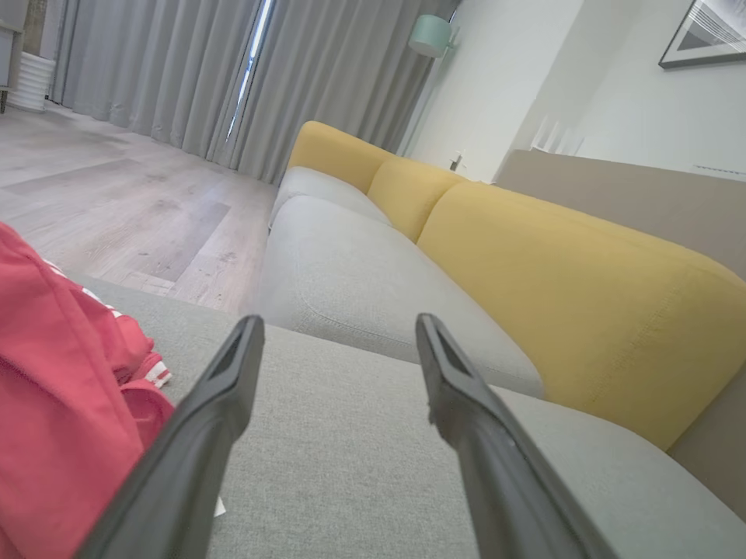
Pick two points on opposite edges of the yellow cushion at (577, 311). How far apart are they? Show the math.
Actual span ~ 40.5 cm
Endpoints: (545, 386), (615, 224)
Span in pixels = sqrt((615 - 545)**2 + (386 - 224)**2) = 176 px
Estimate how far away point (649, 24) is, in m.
1.547
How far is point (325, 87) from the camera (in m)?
3.279
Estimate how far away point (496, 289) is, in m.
1.081
